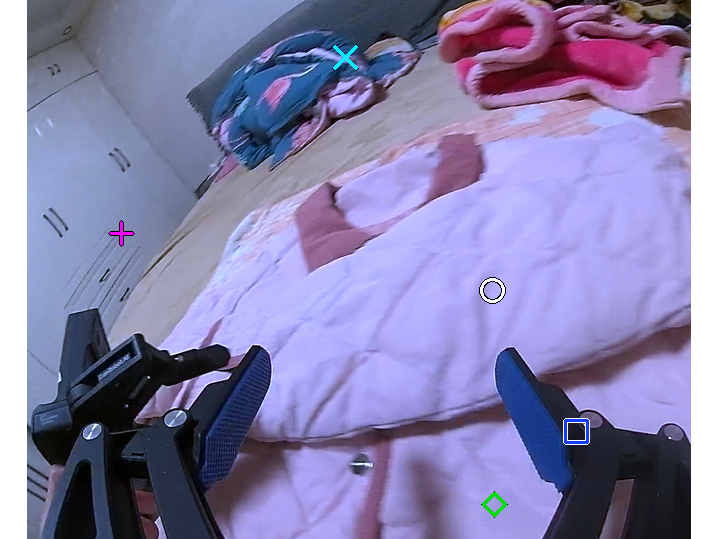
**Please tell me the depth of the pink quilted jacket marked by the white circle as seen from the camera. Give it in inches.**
roughly 6.1 inches

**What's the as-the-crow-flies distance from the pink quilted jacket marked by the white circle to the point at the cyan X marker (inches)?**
roughly 45.7 inches

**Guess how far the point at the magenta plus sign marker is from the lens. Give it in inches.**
roughly 77.8 inches

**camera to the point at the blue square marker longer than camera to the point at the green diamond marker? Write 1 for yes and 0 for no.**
0

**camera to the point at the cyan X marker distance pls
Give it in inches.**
roughly 39.6 inches

